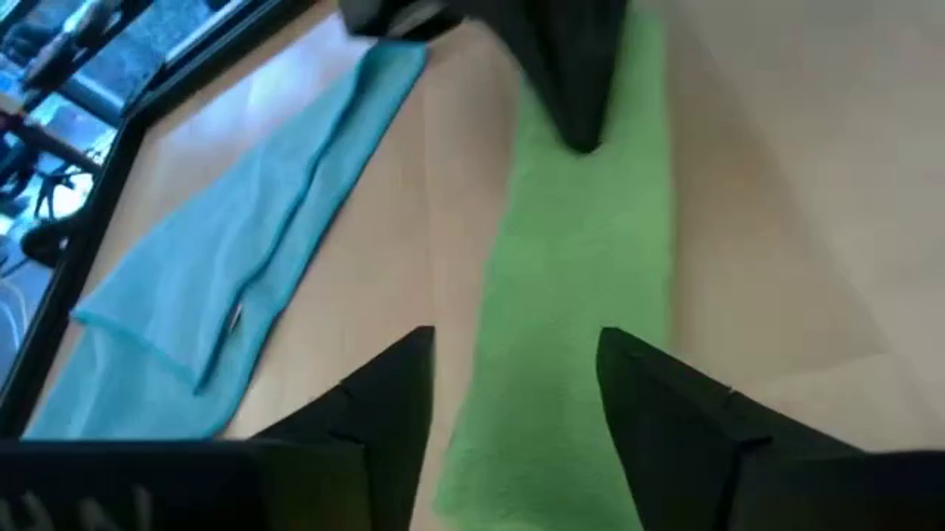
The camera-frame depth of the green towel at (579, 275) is 18.2 centimetres.
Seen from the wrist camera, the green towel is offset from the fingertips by 2.9 centimetres to the right.
